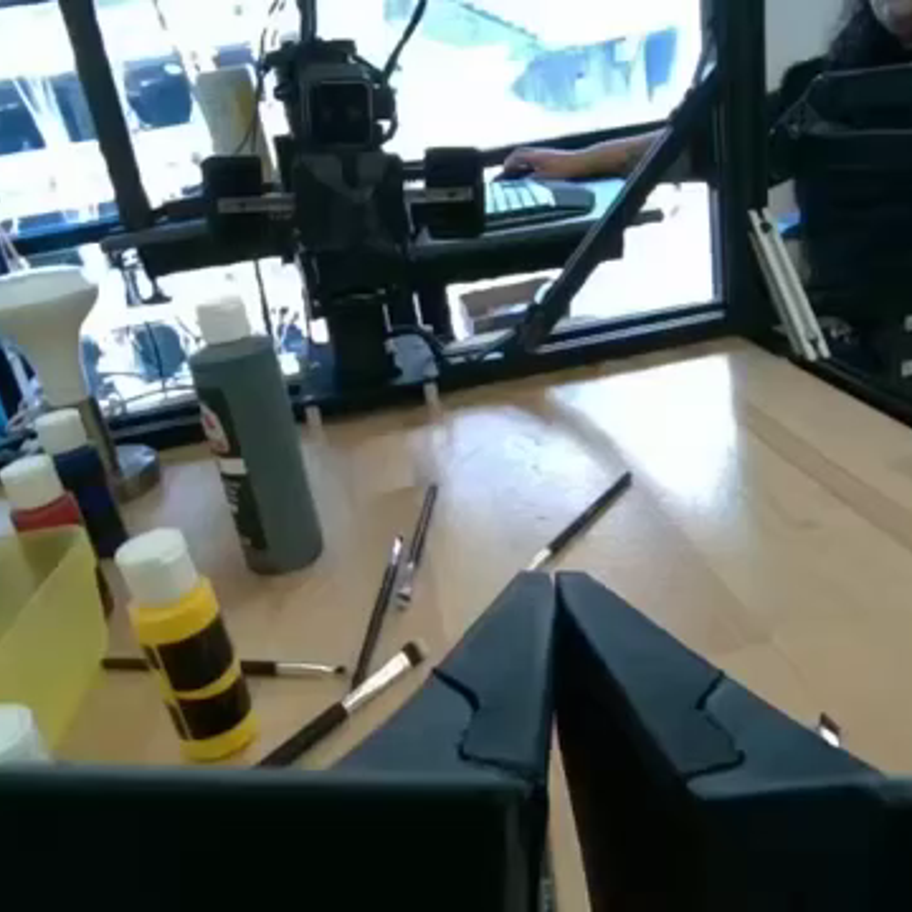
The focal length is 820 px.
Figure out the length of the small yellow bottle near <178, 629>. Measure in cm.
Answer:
10.2 centimeters
